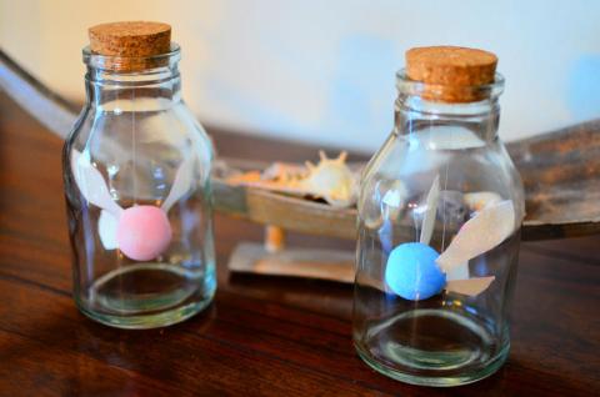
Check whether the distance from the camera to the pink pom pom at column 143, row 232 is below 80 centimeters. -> yes
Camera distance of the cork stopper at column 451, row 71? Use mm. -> about 400 millimeters
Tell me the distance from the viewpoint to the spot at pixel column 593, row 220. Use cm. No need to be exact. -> about 45 centimeters
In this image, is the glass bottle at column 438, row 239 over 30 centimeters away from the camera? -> yes
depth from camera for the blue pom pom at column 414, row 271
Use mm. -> about 423 millimeters
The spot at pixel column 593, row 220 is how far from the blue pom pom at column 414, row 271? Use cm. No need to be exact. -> about 7 centimeters
